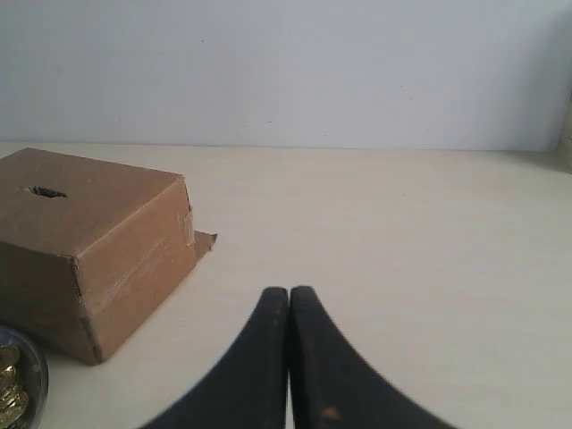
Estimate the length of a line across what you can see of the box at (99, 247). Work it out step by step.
True size: about 16.9 cm
Edges: (80, 359), (114, 163)
Apparent size = sqrt((114 - 80)^2 + (359 - 163)^2) = 199 px
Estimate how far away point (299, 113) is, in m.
0.653
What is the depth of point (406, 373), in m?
0.326
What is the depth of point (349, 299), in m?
0.393
